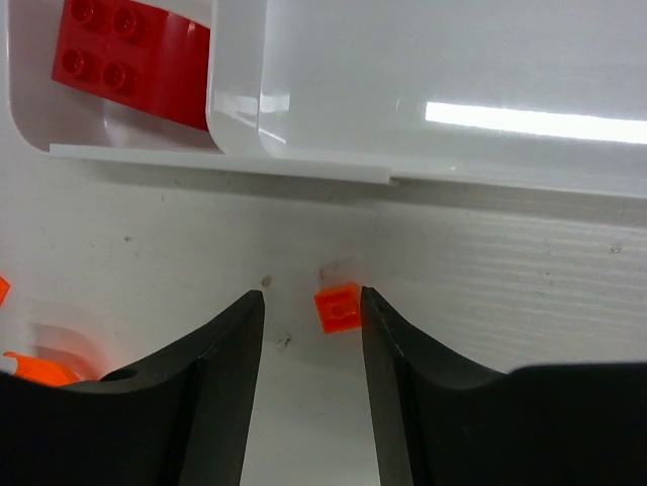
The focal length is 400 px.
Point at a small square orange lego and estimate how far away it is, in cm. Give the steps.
Location: (338, 304)
Edges: (335, 288), (345, 330)
Apparent span = sqrt((345 - 335)^2 + (330 - 288)^2) = 43 px
Real span: about 1.7 cm
Distance from the camera = focal length * real span / apparent span = 400 * 1.7 / 43 = 15.8 cm
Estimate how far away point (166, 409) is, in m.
0.06
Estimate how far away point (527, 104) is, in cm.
13.4
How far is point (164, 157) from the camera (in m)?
0.12
